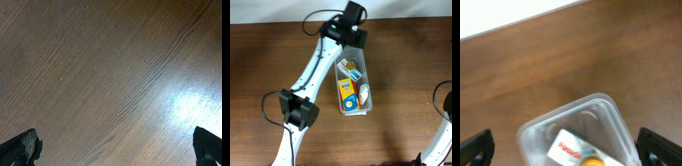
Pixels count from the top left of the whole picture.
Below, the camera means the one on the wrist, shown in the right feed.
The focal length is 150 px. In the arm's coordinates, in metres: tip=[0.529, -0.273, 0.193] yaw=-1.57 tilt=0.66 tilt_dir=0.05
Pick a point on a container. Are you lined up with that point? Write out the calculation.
Container: pixel (603, 99)
Where the gripper would land, going straight down: (568, 122)
Error right in the picture ≈ 0.046 m
Error up in the picture ≈ 0.034 m
Picture right, in the arm's axes = (cos(yaw), sin(yaw)) = (cos(-1.57), sin(-1.57)) = (0.001, -1.000)
Picture up, in the arm's axes = (-sin(yaw), cos(yaw)) = (1.000, 0.001)
Move = error right × picture right + error up × picture up = 0.046 × (0.001, -1.000) + 0.034 × (1.000, 0.001) = (0.034, -0.046) m
New position = tip + move = (0.529, -0.273) + (0.034, -0.046) = (0.563, -0.319) m
Distance to move = √(0.034² + (-0.046)²) = 0.057 m
Lined up (within 0.02 m)? 0.057 ≥ 0.02, so no
